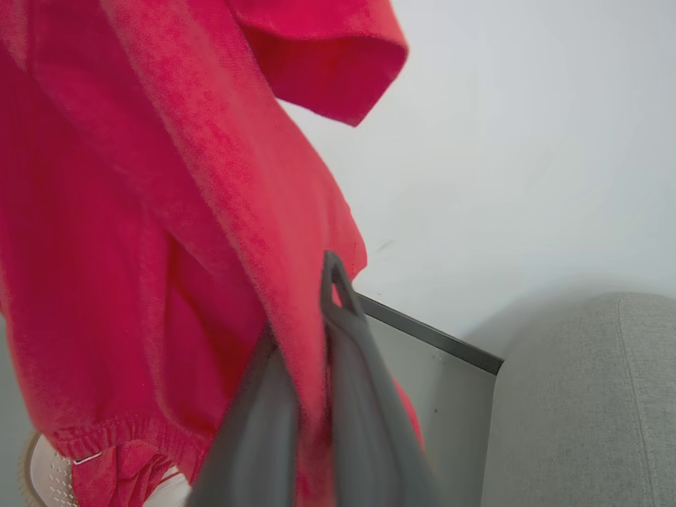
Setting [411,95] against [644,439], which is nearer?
[644,439]

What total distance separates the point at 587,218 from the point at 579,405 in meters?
0.22

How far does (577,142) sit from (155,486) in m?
0.60

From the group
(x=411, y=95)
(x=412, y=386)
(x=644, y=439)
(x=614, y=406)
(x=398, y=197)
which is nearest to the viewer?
(x=644, y=439)

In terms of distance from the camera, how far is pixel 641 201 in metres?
0.41

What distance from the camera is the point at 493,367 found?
2.160 feet

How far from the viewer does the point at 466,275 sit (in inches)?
22.68

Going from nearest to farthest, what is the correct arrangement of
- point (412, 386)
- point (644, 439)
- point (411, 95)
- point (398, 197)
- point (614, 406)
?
point (644, 439)
point (614, 406)
point (411, 95)
point (398, 197)
point (412, 386)

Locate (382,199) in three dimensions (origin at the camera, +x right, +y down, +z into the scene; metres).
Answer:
(0.073, -0.087, 0.571)

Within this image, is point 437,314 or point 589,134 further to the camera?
point 437,314

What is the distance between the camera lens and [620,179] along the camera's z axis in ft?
1.34

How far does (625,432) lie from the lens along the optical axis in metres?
0.34

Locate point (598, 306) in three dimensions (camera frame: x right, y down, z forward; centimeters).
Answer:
(35.0, 7.2, 49.9)

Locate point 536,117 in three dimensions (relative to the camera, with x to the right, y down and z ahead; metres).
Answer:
(0.225, -0.155, 0.414)

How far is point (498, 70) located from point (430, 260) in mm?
289

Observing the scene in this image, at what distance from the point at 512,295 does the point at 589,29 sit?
0.35 meters

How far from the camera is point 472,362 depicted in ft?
2.23

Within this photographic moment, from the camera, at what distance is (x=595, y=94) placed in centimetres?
37.7

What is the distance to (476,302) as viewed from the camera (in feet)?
1.95

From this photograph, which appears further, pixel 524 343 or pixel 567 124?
pixel 524 343

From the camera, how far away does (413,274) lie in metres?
0.62

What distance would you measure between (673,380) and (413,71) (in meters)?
0.42

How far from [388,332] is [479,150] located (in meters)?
0.40
